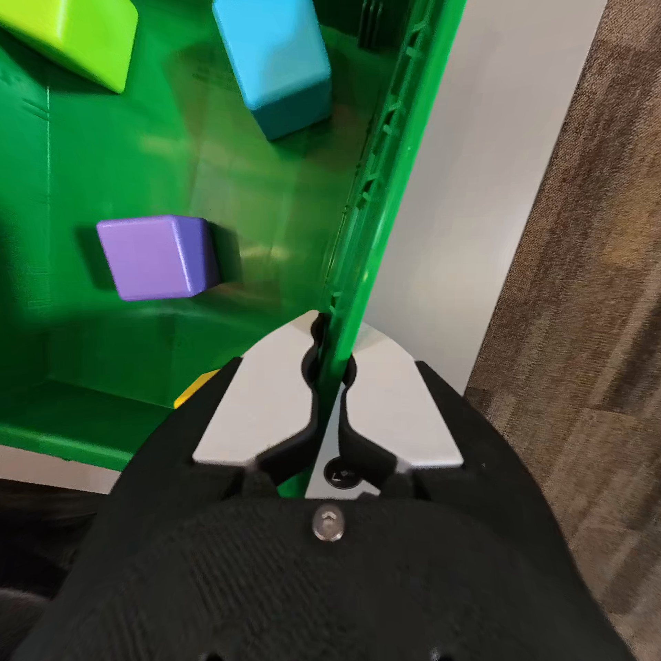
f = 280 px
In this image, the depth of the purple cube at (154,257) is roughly 13.7 cm.
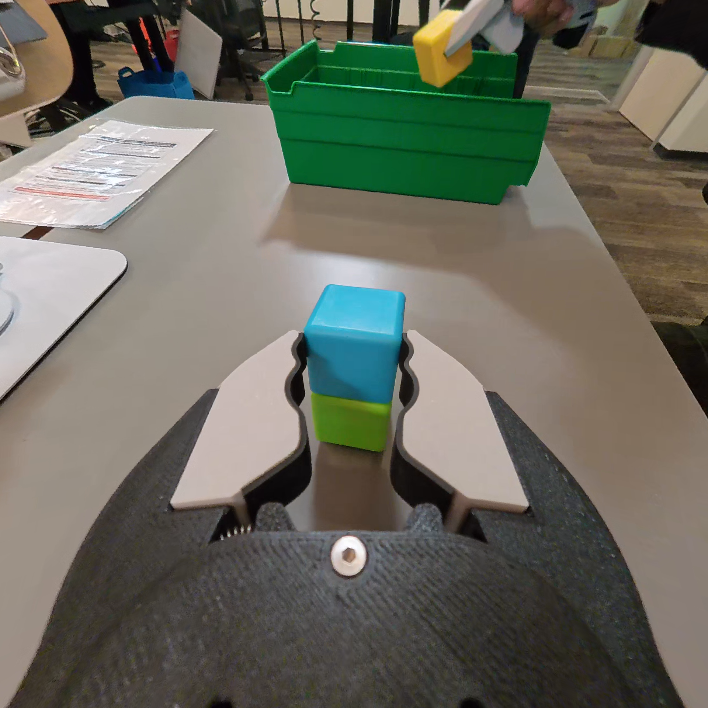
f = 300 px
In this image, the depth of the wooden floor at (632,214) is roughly 172.8 cm.
